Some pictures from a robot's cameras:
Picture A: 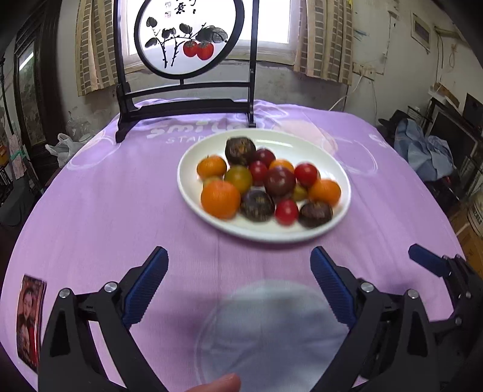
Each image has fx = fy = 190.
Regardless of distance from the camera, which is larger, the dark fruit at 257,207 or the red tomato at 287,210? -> the dark fruit
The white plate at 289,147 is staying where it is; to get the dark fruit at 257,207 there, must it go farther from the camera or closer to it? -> farther
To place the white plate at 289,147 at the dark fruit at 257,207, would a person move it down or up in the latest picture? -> down
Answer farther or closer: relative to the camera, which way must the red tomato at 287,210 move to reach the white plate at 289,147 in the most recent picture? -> farther
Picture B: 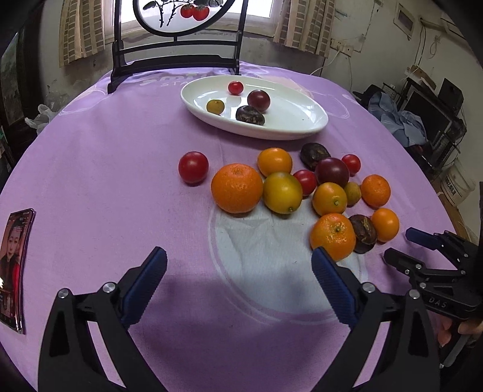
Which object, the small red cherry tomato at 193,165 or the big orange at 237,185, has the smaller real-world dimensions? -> the small red cherry tomato
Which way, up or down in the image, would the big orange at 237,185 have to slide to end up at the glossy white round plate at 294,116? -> up
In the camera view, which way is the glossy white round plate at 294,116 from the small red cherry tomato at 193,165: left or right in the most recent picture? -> right
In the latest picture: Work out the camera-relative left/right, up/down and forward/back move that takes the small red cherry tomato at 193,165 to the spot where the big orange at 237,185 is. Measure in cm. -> right by 4.2 cm, down by 2.1 cm and back by 2.2 cm
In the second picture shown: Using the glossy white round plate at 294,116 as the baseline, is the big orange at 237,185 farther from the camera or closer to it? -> closer
